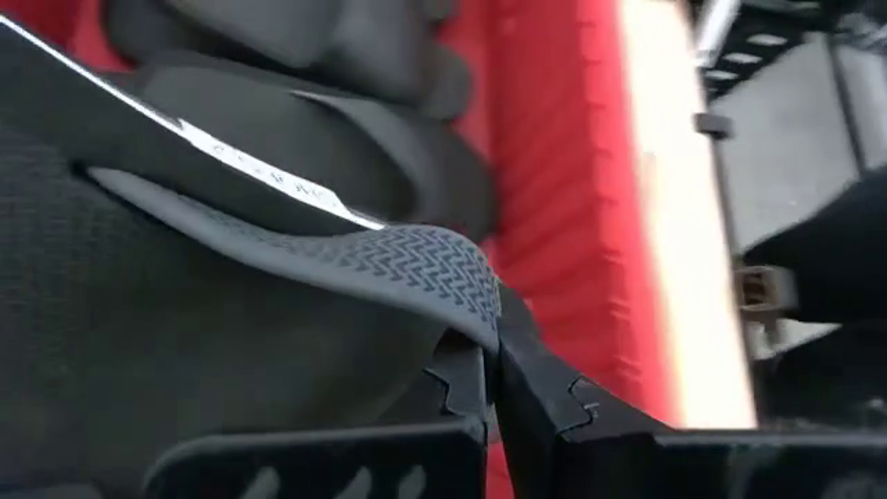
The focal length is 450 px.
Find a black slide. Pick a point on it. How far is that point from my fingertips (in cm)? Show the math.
Where the fingertips would meet: pixel (488, 332), depth ~ 11.0 cm
Black slide: pixel (352, 43), depth ~ 37.0 cm
Forward = object depth - fingertip depth = 37.0 - 11.0 = 26.0 cm
Right of the fingertips ~ -8.8 cm
Down from the fingertips ~ -19.3 cm
Distance = sqrt(forward**2 + right**2 + down**2) = sqrt(26.0**2 + (-8.8)**2 + (-19.3)**2) = 33.6 cm
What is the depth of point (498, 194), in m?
0.41
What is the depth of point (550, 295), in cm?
32.8
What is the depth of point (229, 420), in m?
0.13
